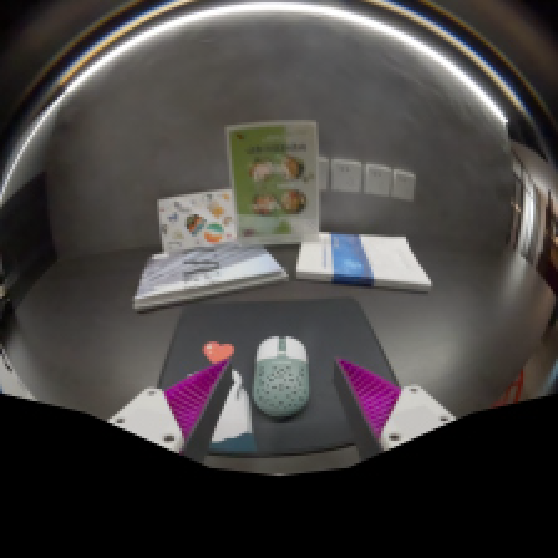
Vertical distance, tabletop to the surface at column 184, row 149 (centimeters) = 28.4
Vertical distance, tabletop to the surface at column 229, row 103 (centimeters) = 40.6
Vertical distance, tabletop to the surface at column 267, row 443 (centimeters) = 0.0
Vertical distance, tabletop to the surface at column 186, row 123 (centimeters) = 36.4
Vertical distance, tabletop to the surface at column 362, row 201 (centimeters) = 12.3
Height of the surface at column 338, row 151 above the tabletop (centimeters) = 26.6
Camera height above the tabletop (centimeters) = 22.6
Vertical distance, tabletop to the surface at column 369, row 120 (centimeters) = 38.1
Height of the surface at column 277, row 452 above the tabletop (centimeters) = 0.0
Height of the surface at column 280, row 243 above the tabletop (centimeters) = 1.8
